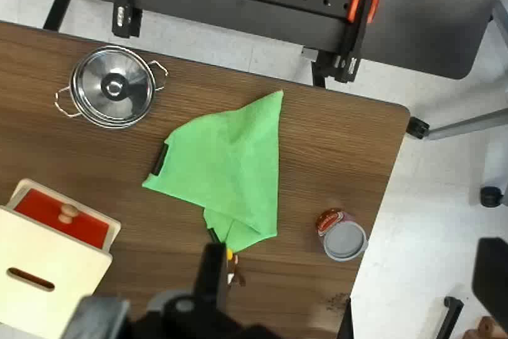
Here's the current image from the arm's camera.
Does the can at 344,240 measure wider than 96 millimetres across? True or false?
false
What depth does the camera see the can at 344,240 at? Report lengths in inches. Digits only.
27
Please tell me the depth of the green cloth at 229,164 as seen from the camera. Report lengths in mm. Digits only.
623
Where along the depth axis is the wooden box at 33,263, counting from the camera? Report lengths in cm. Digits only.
56
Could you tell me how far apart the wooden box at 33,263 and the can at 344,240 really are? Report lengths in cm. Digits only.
42
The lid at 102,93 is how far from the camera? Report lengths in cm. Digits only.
56
